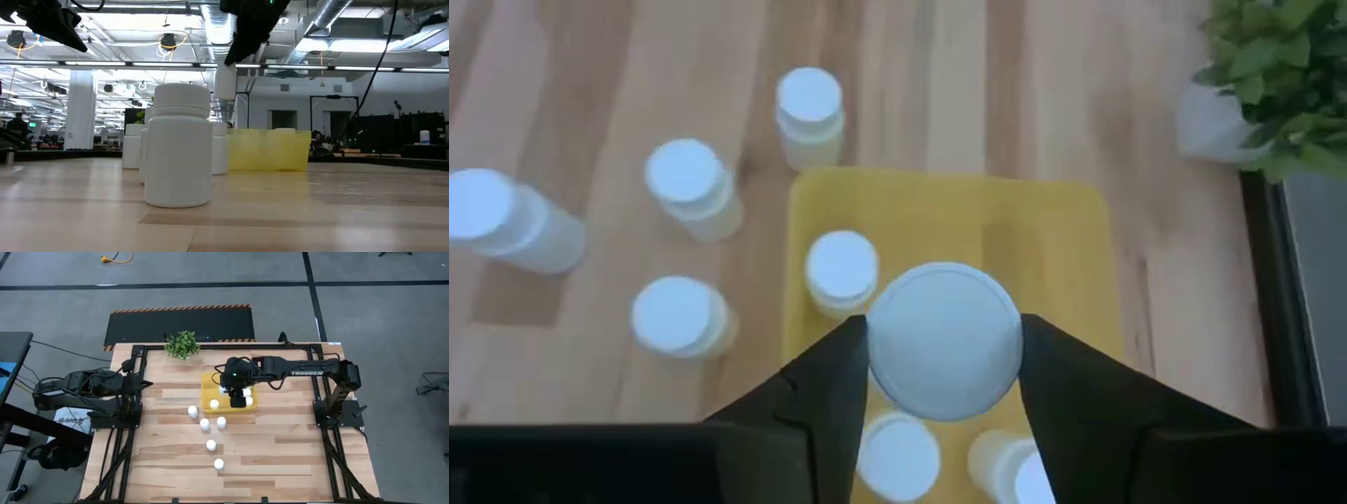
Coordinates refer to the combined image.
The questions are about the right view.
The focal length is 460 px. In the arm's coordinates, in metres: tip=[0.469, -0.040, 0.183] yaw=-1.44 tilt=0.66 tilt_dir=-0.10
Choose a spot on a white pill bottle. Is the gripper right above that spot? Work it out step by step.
White pill bottle: pixel (942, 344)
Spot straight below the gripper: (944, 331)
Gap right in the image ≈ -0.001 m
Gap up in the image ≈ -0.003 m
Image right, in the arm's axes = (cos(yaw), sin(yaw)) = (cos(-1.44), sin(-1.44)) = (0.130, -0.991)
Image up, in the arm's axes = (-sin(yaw), cos(yaw)) = (0.991, 0.130)
Move = gap right × image right + gap up × image up = -0.001 × (0.130, -0.991) + (-0.003) × (0.991, 0.130) = (-0.003, 0.001) m
New position = tip + move = (0.469, -0.040) + (-0.003, 0.001) = (0.466, -0.039) m
Length of the move = √((-0.003)² + 0.001²) = 0.003 m
Lined up (within 0.02 m)? 0.003 < 0.02, so yes
